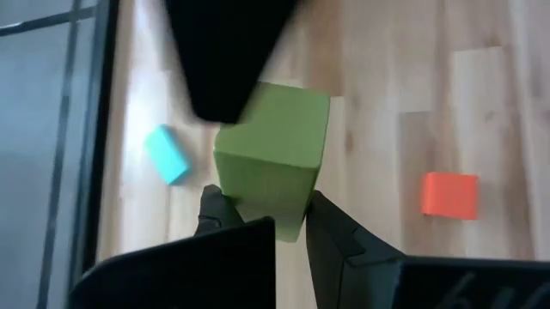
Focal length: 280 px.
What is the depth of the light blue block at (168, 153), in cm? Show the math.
Actual span ≈ 3.3 cm
Edge pixels: (153, 161), (181, 147)
Span in the image = √((181 - 153)² + (161 - 147)²) = 31 px
Distance = focal length × actual span / span in the image = 280 × 3.3 / 31 = 29.8 cm
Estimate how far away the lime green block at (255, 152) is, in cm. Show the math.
Actual span ≈ 3.0 cm
Edge pixels: (215, 139), (318, 172)
Span in the image = √((318 - 215)² + (172 - 139)²) = 108 px
Distance = focal length × actual span / span in the image = 280 × 3.0 / 108 = 7.8 cm
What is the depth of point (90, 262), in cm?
30.1
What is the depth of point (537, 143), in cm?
19.8
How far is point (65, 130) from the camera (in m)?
1.606
